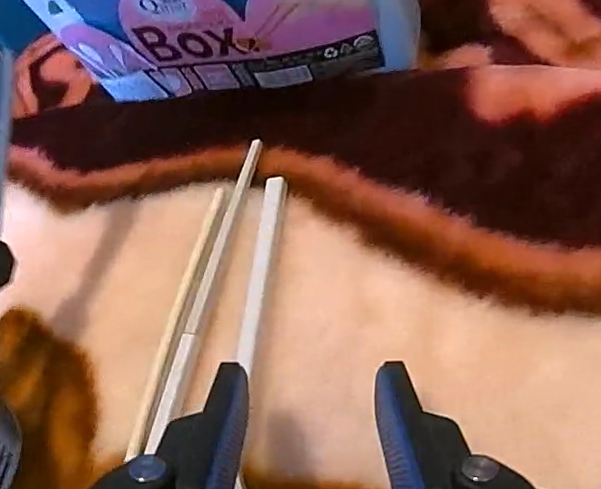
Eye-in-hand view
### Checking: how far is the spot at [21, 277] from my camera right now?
8.7 inches

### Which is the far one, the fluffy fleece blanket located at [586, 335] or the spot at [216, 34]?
the spot at [216, 34]

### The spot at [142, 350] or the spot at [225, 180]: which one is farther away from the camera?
the spot at [225, 180]

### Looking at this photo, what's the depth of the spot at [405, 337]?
5.7 inches

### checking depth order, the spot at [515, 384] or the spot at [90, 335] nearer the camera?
the spot at [515, 384]

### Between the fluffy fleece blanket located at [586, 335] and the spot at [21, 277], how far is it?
9.6 inches

